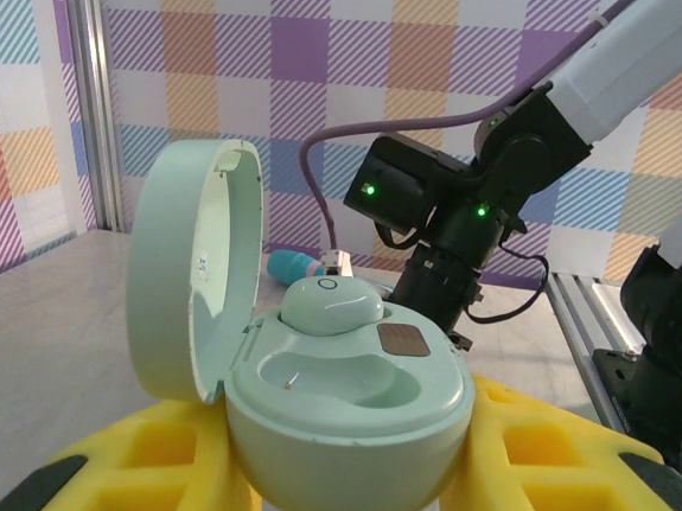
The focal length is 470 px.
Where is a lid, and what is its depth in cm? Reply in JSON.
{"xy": [196, 234], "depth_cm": 5.9}
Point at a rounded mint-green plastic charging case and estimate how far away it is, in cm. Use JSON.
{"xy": [346, 389], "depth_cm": 7.3}
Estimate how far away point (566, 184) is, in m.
0.664
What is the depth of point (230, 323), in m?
0.098
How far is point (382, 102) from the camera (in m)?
0.682
